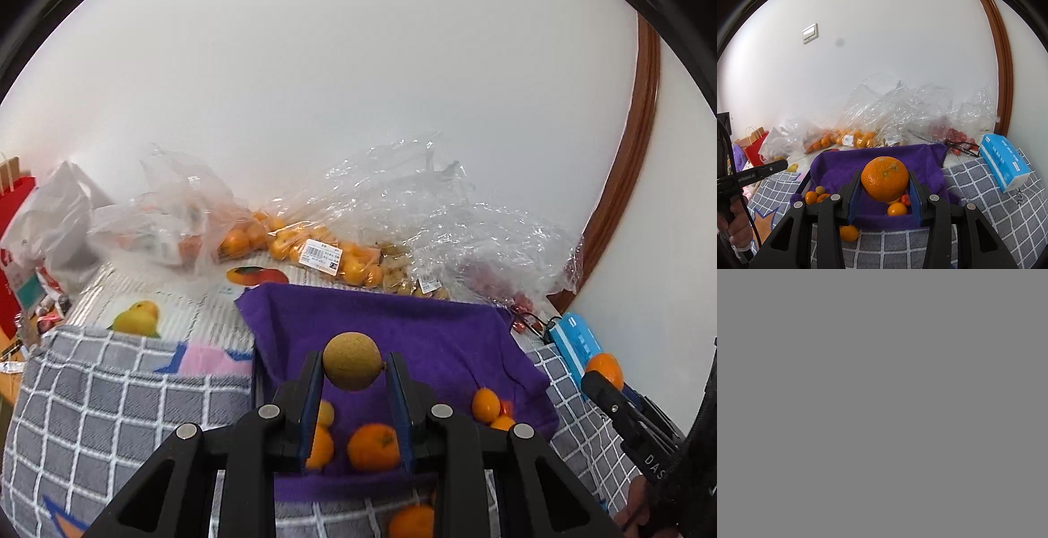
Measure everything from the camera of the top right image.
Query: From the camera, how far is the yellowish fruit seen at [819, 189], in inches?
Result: 10.1 inches
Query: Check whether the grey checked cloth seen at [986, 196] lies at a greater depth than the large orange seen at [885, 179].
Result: yes
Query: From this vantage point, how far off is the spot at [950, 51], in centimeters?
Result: 33.0 centimeters
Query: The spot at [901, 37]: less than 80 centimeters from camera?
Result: yes
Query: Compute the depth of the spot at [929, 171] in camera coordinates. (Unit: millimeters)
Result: 264 millimeters
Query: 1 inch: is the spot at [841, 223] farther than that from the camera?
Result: yes
